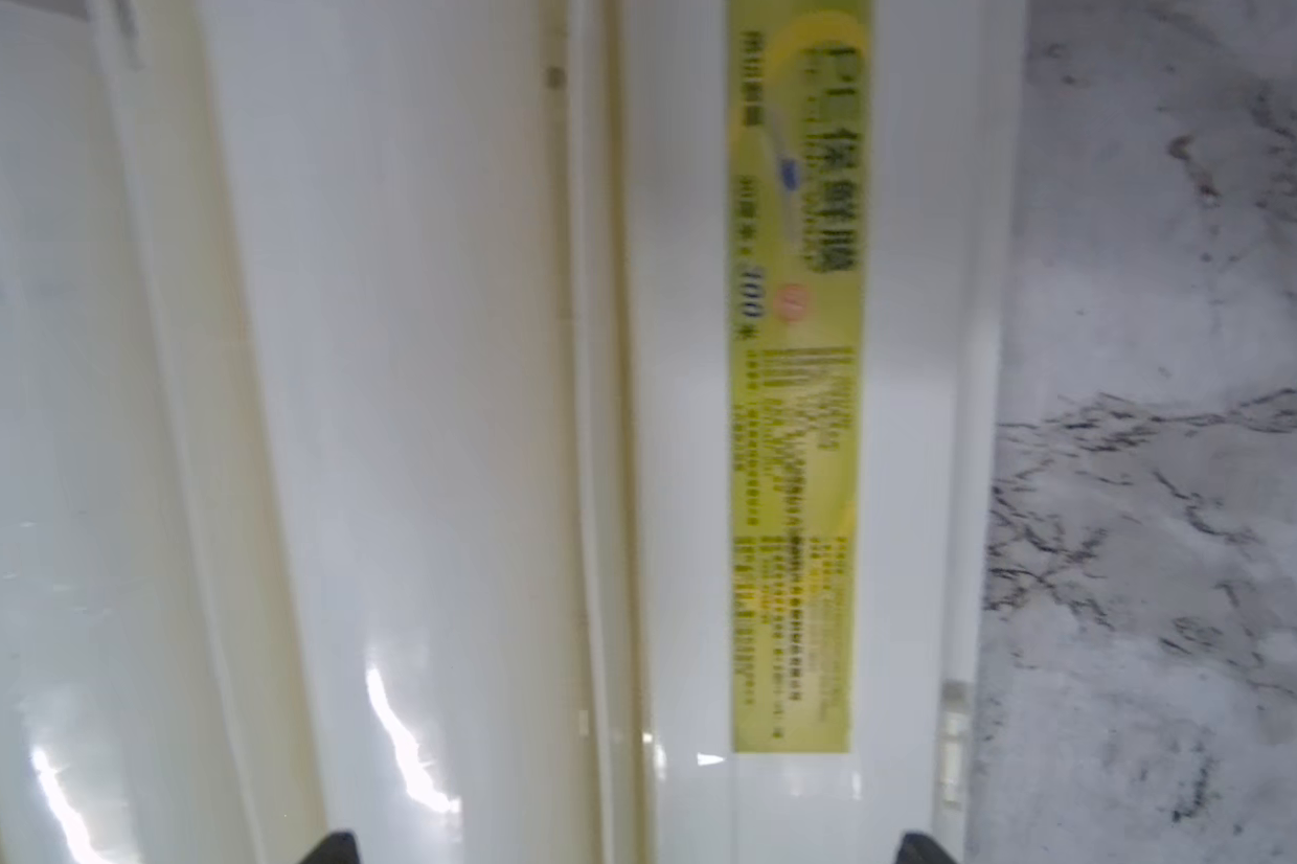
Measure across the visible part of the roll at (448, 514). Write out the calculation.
Real span ≈ 5.7 cm
Opposite edges: (288, 538), (575, 496)
Span in the image = √((575 − 288)² + (538 − 496)²) = 290 px
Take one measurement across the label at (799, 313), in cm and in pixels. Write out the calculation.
Real span ≈ 2.9 cm
Opposite edges: (729, 313), (863, 313)
Span in the image = 863 − 729 = 134 px
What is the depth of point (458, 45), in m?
0.123
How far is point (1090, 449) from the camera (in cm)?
18.7
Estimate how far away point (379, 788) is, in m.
0.145
